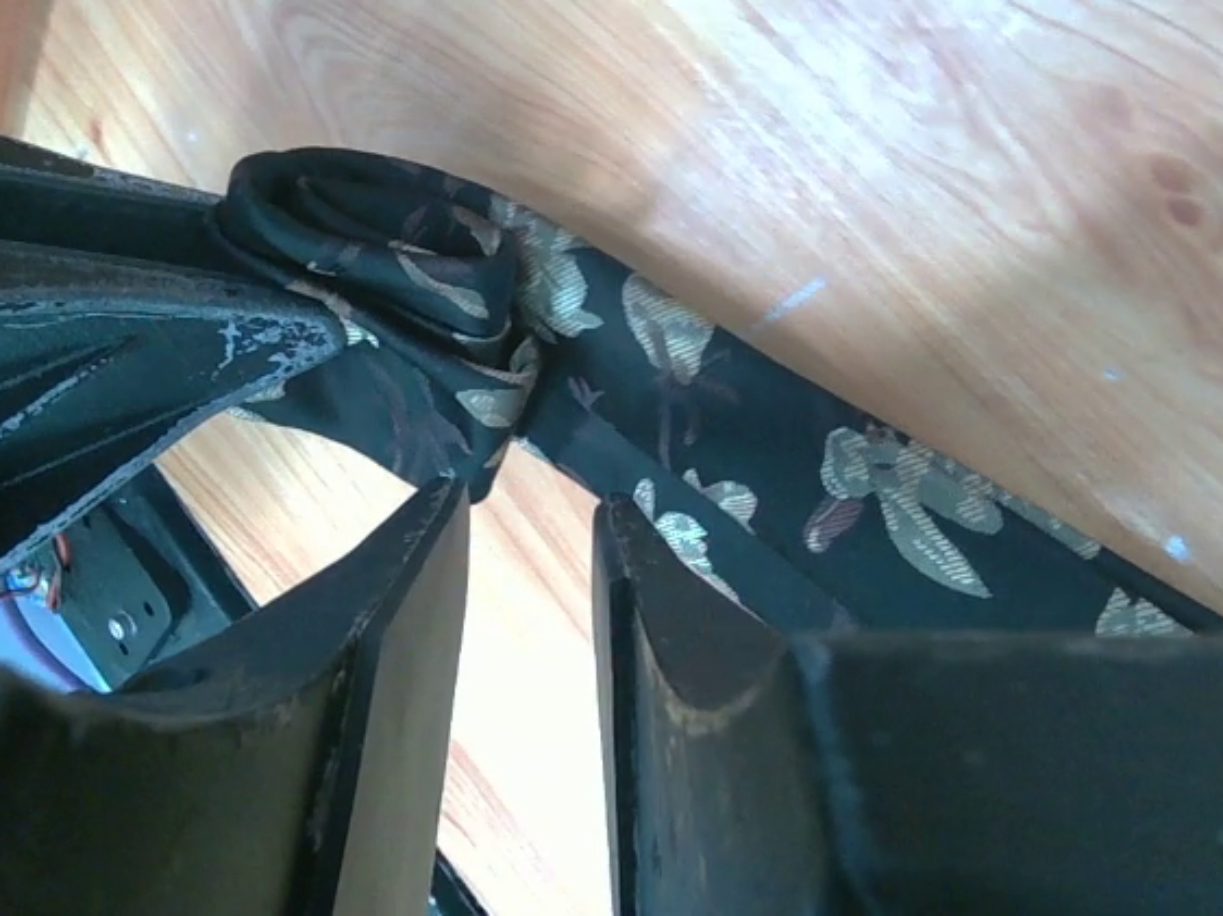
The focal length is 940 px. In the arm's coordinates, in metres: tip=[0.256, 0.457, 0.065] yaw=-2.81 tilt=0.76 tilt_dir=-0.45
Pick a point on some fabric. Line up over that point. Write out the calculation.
Fabric: at (523, 349)
Where the gripper would land: (634, 429)
Offset right in the image ≈ -0.019 m
Offset up in the image ≈ 0.014 m
Image right, in the arm's axes = (cos(yaw), sin(yaw)) = (cos(-2.81), sin(-2.81)) = (-0.946, -0.326)
Image up, in the arm's axes = (-sin(yaw), cos(yaw)) = (0.326, -0.946)
Move = offset right × image right + offset up × image up = -0.019 × (-0.946, -0.326) + 0.014 × (0.326, -0.946) = (0.023, -0.007) m
Target = tip + move = (0.256, 0.457) + (0.023, -0.007) = (0.279, 0.450) m
Distance to move = √(0.023² + (-0.007)²) = 0.024 m
Lined up before the move (within 0.02 m)? 0.024 ≥ 0.02, so no
